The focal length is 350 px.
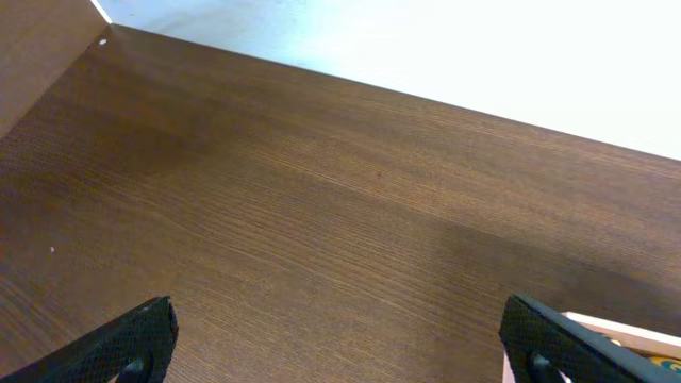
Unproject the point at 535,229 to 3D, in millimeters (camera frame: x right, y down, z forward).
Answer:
(196, 38, 348)

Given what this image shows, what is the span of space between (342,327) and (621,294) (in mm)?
261

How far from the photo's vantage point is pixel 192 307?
13.27 inches

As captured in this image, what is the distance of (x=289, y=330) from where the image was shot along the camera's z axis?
0.322m

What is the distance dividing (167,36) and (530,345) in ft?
1.971

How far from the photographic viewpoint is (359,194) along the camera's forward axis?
1.245 ft

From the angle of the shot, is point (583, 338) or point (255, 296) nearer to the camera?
point (583, 338)

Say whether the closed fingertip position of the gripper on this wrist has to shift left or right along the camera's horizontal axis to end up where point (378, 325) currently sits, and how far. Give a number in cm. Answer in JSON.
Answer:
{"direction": "right", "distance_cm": 3.4}

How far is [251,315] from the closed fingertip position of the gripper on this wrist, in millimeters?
264

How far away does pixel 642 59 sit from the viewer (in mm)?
299

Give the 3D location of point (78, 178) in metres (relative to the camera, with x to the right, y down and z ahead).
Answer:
(-0.321, -0.017, 0.415)

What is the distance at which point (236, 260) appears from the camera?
0.356m

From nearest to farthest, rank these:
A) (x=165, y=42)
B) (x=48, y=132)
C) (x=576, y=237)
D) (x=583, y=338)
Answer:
(x=583, y=338) < (x=576, y=237) < (x=48, y=132) < (x=165, y=42)

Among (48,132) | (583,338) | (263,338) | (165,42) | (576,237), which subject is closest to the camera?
(583,338)

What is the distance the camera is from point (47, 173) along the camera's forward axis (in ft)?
1.380

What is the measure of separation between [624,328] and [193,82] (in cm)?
51.8

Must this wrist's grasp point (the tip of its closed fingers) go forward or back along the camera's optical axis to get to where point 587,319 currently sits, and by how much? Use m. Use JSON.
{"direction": "forward", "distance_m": 0.123}

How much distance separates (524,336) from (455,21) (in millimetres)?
326

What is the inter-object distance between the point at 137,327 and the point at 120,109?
479 mm

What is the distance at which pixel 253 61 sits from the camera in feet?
1.581

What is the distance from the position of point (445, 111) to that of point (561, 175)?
14.6cm

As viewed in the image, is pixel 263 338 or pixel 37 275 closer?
pixel 263 338

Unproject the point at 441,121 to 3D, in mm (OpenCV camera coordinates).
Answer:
(118, -85, 415)

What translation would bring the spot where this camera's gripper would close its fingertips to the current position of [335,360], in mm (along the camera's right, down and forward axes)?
(-5, 117, 213)

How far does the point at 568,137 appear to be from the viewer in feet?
1.290

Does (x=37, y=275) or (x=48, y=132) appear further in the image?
(x=48, y=132)

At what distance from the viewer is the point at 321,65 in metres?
0.454
